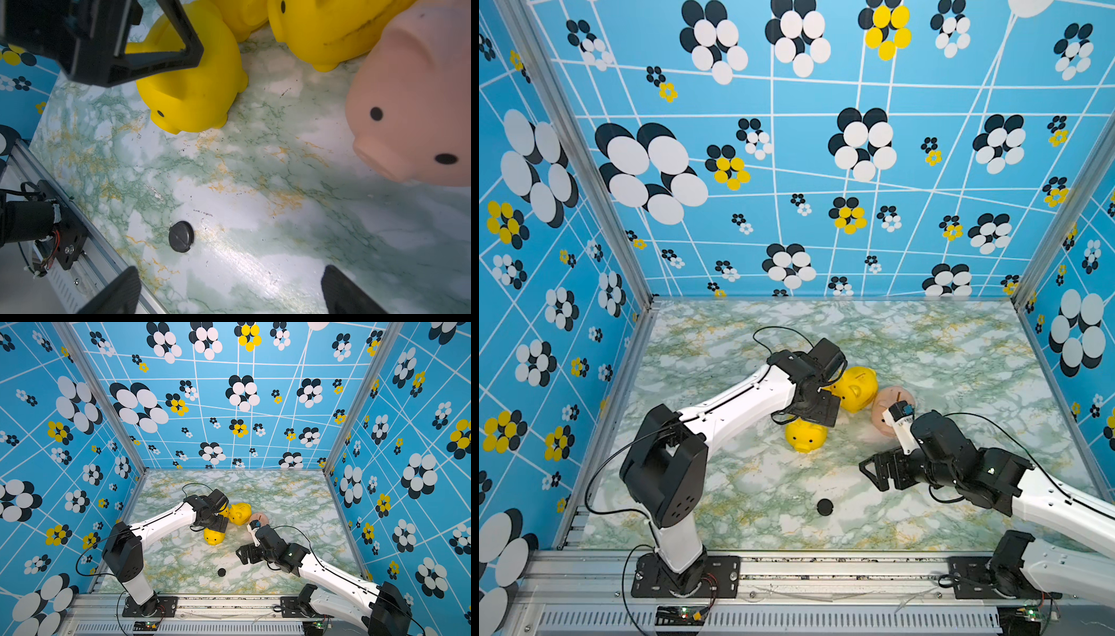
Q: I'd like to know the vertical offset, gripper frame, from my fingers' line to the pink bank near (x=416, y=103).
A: up 72 millimeters
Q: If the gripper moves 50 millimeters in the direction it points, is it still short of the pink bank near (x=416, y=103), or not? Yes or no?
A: no
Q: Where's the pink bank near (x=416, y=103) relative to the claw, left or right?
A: right
